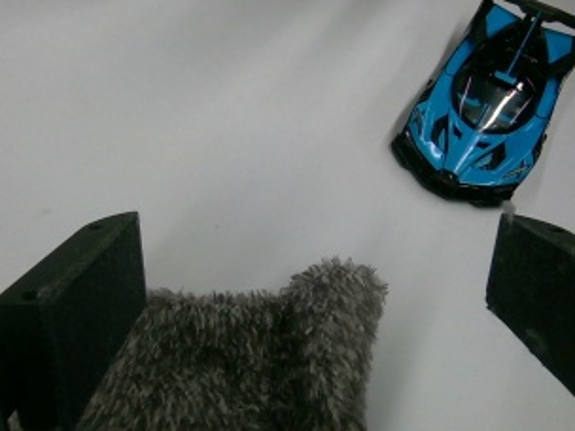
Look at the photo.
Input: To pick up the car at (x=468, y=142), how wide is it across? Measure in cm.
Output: 6 cm
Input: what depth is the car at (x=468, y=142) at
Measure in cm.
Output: 21 cm
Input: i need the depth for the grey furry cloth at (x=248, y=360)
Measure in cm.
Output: 13 cm
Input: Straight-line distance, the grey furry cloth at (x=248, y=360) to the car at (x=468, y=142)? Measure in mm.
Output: 154 mm
